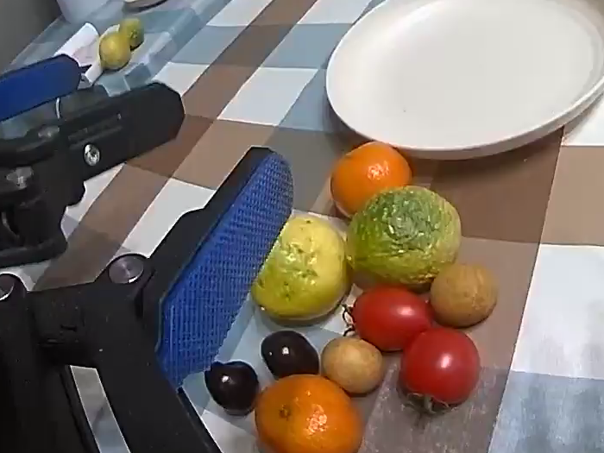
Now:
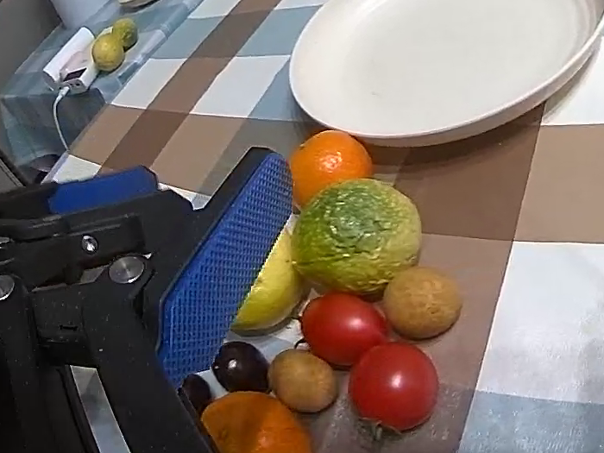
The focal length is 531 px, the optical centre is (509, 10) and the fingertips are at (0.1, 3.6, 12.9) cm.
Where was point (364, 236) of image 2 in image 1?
[418, 234]
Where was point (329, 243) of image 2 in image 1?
[386, 241]
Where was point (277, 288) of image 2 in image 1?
[331, 281]
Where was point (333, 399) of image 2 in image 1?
[379, 381]
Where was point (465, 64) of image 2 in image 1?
[491, 88]
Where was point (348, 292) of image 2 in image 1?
[398, 285]
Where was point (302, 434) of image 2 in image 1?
[351, 413]
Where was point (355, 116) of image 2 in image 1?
[393, 130]
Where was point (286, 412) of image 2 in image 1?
[339, 392]
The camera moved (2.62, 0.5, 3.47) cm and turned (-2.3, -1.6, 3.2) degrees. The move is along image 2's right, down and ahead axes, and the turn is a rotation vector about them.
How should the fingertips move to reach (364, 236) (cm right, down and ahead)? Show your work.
In image 1: (418, 234)
Lens distortion: too large to triangulate
Depth ≈ 18.1 cm
Right of the camera ≈ -5.5 cm
Down from the camera ≈ 8.5 cm
Offset = (right, down, depth) - fingertips = (-5.5, 8.5, 18.1) - (0.1, 3.6, 12.9) = (-5.6, 4.9, 5.2) cm
If I closed now, would that point be between the fingertips? no
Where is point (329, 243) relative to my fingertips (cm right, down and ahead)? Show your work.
In image 1: (386, 241)
Lens distortion: too large to triangulate
Depth ≈ 17.7 cm
Right of the camera ≈ -6.8 cm
Down from the camera ≈ 8.8 cm
Offset = (right, down, depth) - fingertips = (-6.8, 8.8, 17.7) - (0.1, 3.6, 12.9) = (-6.9, 5.2, 4.8) cm
If I closed now, would that point be between the fingertips? no
